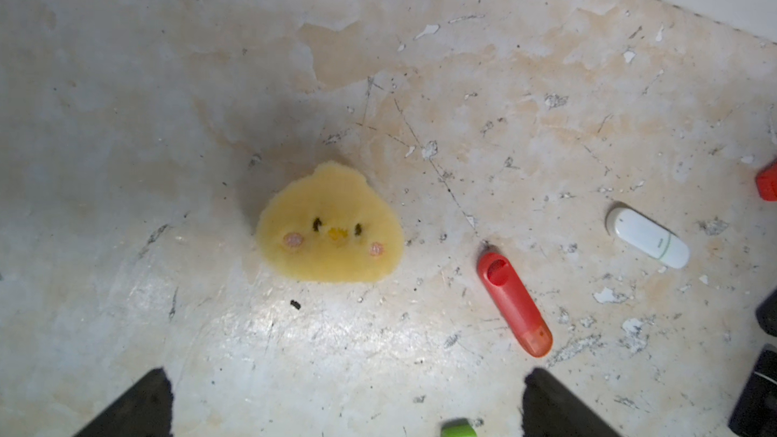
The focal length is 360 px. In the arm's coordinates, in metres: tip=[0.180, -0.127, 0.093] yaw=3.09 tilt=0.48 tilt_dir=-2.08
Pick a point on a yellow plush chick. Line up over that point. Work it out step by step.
Yellow plush chick: pixel (329, 231)
Going straight down, the gripper lands at: (323, 281)
Offset right in the picture ≈ 0.000 m
Offset up in the picture ≈ 0.029 m
Picture right, in the arm's axes = (cos(yaw), sin(yaw)) = (cos(3.09), sin(3.09)) = (-0.999, 0.052)
Picture up, in the arm's axes = (-sin(yaw), cos(yaw)) = (-0.052, -0.999)
Move = offset right * picture right + offset up * picture up = 0.000 * (-0.999, 0.052) + 0.029 * (-0.052, -0.999) = (-0.002, -0.029) m
New position = tip + move = (0.180, -0.127) + (-0.002, -0.029) = (0.178, -0.156) m
Length of the move = sqrt((-0.002)^2 + (-0.029)^2) = 0.029 m
Already lined up (within 0.02 m)? 0.029 >= 0.02, so no
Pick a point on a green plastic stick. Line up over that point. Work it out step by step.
Green plastic stick: pixel (458, 436)
Going straight down, the gripper lands at: (323, 281)
Offset right in the picture ≈ 0.072 m
Offset up in the picture ≈ -0.083 m
Picture right, in the arm's axes = (cos(yaw), sin(yaw)) = (cos(3.09), sin(3.09)) = (-0.999, 0.052)
Picture up, in the arm's axes = (-sin(yaw), cos(yaw)) = (-0.052, -0.999)
Move = offset right * picture right + offset up * picture up = 0.072 * (-0.999, 0.052) + (-0.083) * (-0.052, -0.999) = (-0.068, 0.087) m
New position = tip + move = (0.180, -0.127) + (-0.068, 0.087) = (0.112, -0.040) m
Length of the move = sqrt((-0.068)^2 + 0.087^2) = 0.110 m
Already lined up (within 0.02 m)? 0.110 >= 0.02, so no
